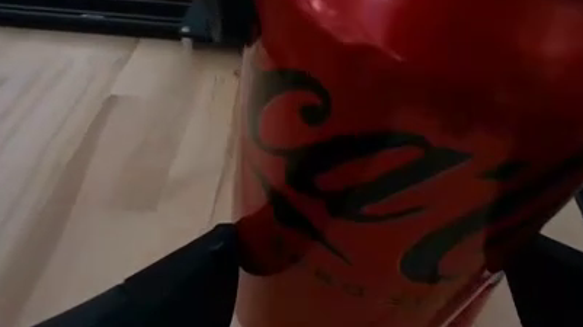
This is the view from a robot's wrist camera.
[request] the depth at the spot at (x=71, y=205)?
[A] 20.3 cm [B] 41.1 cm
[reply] [B]
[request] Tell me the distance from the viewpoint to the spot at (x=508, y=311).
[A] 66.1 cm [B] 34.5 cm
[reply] [B]
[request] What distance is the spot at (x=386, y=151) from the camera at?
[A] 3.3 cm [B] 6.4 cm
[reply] [B]
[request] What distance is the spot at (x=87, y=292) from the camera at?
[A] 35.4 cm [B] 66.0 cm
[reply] [A]
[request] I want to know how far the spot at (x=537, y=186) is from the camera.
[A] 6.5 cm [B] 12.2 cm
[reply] [A]
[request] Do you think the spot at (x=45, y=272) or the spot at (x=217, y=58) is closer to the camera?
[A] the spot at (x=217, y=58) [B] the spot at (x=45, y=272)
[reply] [B]
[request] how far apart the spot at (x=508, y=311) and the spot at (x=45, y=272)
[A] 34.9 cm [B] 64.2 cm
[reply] [A]
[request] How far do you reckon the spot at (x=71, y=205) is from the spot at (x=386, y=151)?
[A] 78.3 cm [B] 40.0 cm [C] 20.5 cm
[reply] [B]
